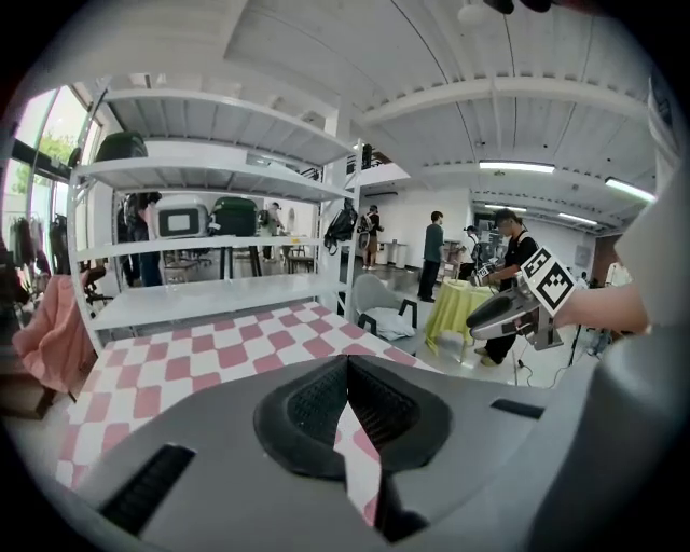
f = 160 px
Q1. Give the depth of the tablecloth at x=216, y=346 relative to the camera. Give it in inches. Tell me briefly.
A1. In camera coordinates, the tablecloth at x=216, y=346 has a depth of 13.8 inches.

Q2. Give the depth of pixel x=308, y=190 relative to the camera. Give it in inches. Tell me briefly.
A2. In camera coordinates, pixel x=308, y=190 has a depth of 47.8 inches.

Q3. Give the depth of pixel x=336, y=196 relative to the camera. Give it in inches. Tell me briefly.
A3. In camera coordinates, pixel x=336, y=196 has a depth of 53.6 inches.

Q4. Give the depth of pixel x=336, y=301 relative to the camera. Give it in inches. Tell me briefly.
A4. In camera coordinates, pixel x=336, y=301 has a depth of 83.4 inches.

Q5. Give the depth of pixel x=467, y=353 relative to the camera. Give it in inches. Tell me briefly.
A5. In camera coordinates, pixel x=467, y=353 has a depth of 59.4 inches.

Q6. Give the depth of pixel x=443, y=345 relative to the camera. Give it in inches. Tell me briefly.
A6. In camera coordinates, pixel x=443, y=345 has a depth of 66.3 inches.

